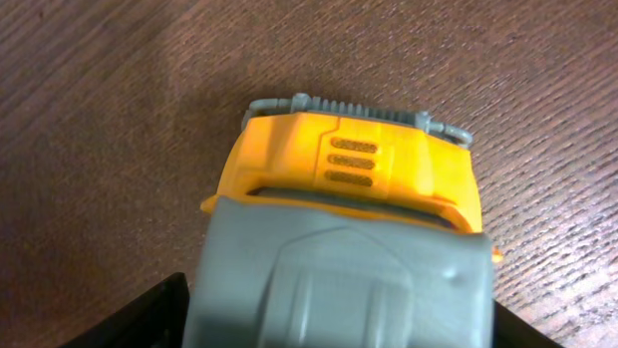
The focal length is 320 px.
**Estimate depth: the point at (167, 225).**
115 mm

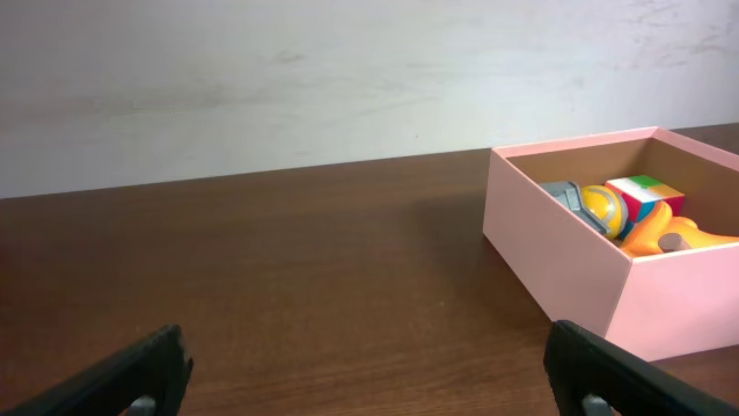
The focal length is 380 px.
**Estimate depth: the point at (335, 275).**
385 mm

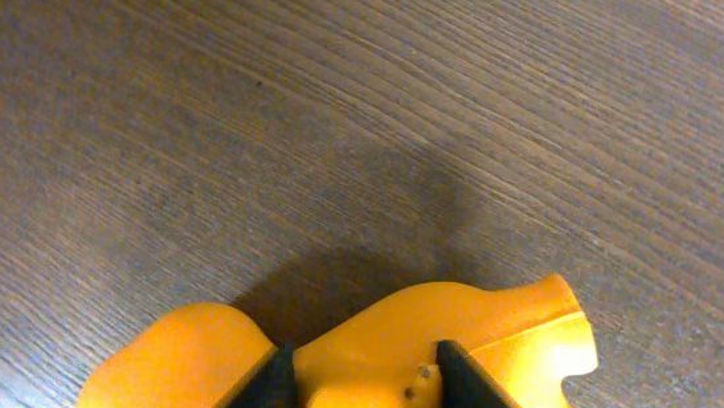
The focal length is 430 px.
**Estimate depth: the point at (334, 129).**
175 mm

